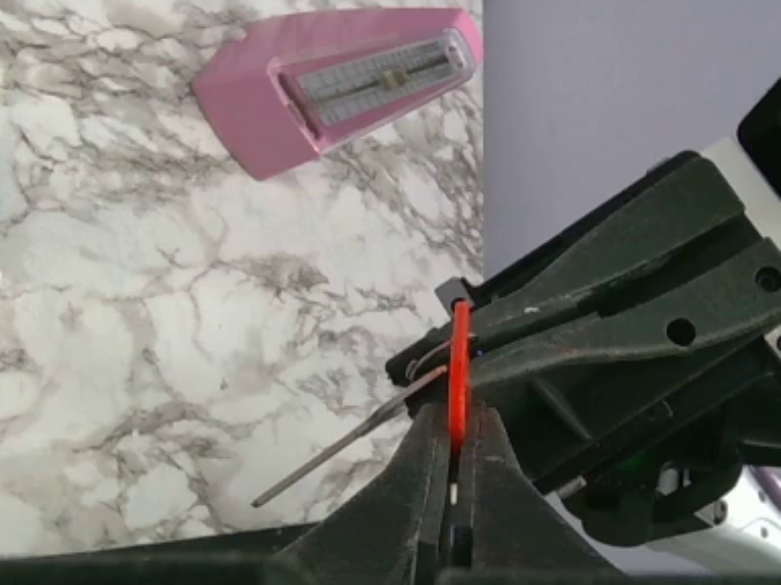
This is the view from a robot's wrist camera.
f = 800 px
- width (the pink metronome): 9.8 centimetres
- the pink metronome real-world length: 20.0 centimetres
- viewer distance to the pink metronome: 57.1 centimetres
